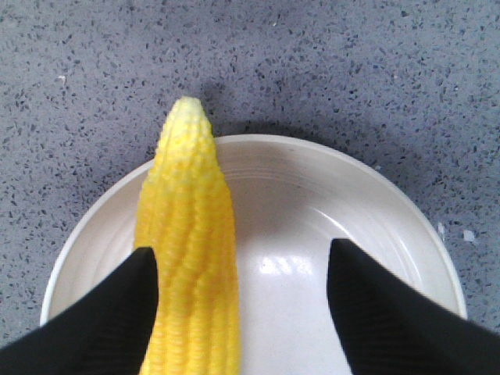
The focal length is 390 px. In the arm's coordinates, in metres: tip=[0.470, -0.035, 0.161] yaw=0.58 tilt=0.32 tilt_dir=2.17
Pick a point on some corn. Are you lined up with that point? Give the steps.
Corn: at (184, 212)
Spot straight below the gripper: (239, 235)
Offset right in the picture ~ -0.022 m
Offset up in the picture ~ 0.012 m
Picture right, in the arm's axes = (cos(yaw), sin(yaw)) = (cos(0.58), sin(0.58)) = (0.836, 0.548)
Picture up, in the arm's axes = (-sin(yaw), cos(yaw)) = (-0.548, 0.836)
Move = offset right * picture right + offset up * picture up = -0.022 * (0.836, 0.548) + 0.012 * (-0.548, 0.836) = (-0.025, -0.002) m
Target = tip + move = (0.470, -0.035) + (-0.025, -0.002) = (0.445, -0.037) m
Distance to move = sqrt((-0.025)**2 + (-0.002)**2) = 0.025 m
Lined up (within 0.02 m)? 0.025 >= 0.02, so no
